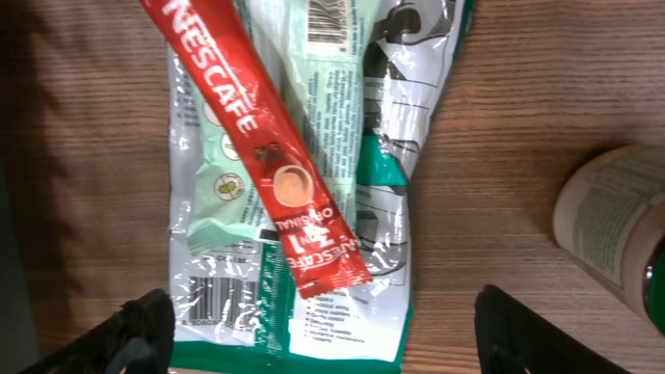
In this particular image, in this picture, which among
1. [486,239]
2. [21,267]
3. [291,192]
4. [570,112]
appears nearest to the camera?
[291,192]

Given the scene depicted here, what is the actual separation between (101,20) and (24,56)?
0.048 meters

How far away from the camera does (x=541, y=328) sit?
0.223 feet

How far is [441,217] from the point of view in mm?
176

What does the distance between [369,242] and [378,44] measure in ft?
0.288

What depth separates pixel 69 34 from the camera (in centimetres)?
16.6

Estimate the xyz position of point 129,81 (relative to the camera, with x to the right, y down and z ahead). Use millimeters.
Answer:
(-104, -54, 170)

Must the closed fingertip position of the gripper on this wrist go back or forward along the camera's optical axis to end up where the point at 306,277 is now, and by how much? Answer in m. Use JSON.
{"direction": "forward", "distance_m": 0.049}

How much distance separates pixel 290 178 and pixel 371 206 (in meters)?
0.045

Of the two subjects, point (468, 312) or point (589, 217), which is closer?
point (589, 217)

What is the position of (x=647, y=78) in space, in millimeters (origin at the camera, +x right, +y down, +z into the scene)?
(140, -49, 149)

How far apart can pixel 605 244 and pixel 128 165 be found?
0.227 m

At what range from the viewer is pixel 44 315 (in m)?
0.220

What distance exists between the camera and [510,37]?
5.88 inches

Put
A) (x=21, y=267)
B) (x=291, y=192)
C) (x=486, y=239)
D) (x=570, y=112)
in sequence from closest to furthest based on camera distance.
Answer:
(x=291, y=192)
(x=570, y=112)
(x=486, y=239)
(x=21, y=267)

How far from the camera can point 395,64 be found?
0.138m

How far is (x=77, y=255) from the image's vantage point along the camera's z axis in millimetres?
204

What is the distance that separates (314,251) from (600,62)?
151 mm

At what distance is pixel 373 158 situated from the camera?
148mm

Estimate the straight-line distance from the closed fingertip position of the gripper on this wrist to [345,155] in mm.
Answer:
61

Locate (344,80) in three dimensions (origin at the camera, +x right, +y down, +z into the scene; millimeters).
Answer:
(4, -40, 125)

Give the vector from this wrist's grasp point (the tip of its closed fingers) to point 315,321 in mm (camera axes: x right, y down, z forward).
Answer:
(-9, 39, 89)

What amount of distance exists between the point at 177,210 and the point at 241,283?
0.165ft

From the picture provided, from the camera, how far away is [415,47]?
13.6cm

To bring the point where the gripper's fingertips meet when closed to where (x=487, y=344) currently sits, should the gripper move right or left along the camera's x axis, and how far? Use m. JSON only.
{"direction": "right", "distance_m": 0.041}

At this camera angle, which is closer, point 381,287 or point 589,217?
point 589,217
